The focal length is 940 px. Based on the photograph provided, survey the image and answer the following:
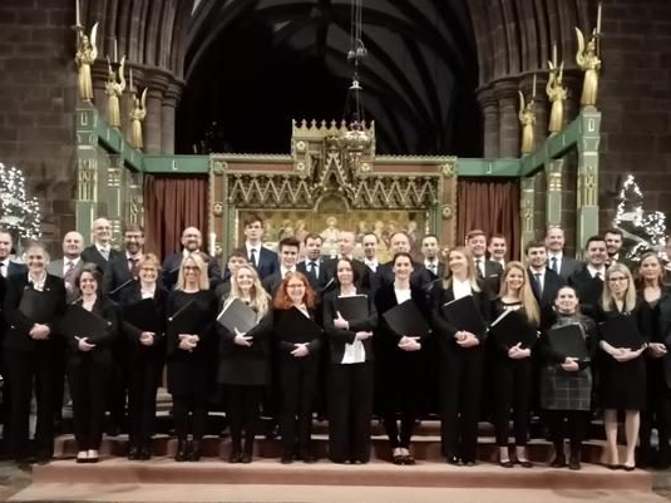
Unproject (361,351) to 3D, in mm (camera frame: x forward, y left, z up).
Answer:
(6409, -179, -685)

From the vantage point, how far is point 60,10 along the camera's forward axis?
1239cm

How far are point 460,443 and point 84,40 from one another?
5.36m

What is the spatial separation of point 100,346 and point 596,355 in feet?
11.2

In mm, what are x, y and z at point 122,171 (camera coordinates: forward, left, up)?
(10604, 2424, 913)

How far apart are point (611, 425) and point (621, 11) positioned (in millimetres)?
7767

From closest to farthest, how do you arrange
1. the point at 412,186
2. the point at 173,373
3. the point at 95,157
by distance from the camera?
the point at 173,373 < the point at 95,157 < the point at 412,186

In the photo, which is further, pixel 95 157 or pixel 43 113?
pixel 43 113

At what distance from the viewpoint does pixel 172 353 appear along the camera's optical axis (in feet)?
20.9

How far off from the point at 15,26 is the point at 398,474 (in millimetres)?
8763

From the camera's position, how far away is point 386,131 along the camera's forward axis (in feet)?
100

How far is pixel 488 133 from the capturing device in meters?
14.9

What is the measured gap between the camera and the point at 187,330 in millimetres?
6339

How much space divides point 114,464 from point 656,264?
13.3 ft

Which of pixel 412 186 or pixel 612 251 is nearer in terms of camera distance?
pixel 612 251

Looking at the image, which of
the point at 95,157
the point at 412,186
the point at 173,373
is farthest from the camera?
the point at 412,186

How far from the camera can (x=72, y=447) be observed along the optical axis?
22.4 ft

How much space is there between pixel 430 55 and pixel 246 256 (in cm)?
1739

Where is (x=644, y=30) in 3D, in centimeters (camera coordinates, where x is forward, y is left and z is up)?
(1257, -410, 293)

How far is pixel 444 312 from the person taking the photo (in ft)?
21.0

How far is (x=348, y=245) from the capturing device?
6985 millimetres

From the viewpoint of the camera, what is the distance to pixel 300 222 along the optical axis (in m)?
12.0

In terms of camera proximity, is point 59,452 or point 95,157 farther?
point 95,157
